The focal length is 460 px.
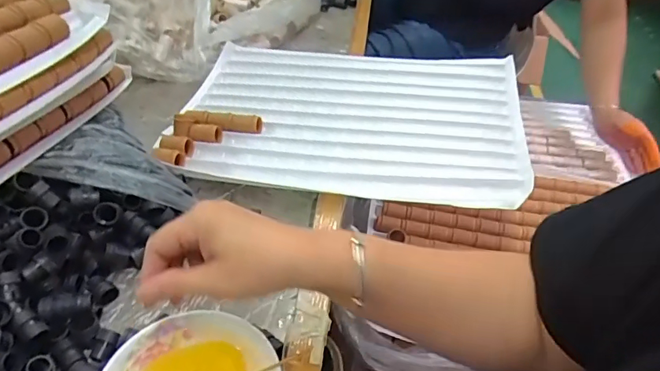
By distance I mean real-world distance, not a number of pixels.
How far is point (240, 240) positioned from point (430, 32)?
0.94 meters

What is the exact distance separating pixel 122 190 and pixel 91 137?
0.274 feet

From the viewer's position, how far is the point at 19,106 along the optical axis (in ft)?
1.29

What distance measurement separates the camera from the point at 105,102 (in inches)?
20.42

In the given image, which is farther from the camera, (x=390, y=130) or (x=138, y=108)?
(x=138, y=108)

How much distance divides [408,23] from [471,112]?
0.59 metres

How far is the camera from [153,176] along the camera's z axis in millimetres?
466

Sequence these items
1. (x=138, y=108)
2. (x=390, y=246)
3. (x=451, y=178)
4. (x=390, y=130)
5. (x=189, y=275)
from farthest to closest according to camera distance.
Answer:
(x=138, y=108), (x=390, y=130), (x=451, y=178), (x=390, y=246), (x=189, y=275)

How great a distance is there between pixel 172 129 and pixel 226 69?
0.570 feet

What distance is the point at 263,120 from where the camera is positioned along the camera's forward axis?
612 mm

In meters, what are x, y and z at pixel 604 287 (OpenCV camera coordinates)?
(0.152, 0.056, 0.255)

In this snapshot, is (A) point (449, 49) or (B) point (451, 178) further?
(A) point (449, 49)

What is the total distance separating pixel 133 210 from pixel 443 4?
2.739ft

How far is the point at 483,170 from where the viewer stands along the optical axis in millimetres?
513

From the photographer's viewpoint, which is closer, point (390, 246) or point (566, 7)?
point (390, 246)

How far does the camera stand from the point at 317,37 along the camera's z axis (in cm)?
88.5

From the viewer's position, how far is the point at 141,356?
0.36 metres

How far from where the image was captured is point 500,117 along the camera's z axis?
0.60 metres

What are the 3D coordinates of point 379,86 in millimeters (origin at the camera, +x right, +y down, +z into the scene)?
(72, -143, 668)

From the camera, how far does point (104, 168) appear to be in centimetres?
44.0

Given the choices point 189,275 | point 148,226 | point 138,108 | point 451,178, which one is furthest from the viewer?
point 138,108

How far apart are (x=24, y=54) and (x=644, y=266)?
0.48 meters

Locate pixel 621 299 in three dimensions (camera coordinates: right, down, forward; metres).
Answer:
(0.152, 0.059, 0.240)
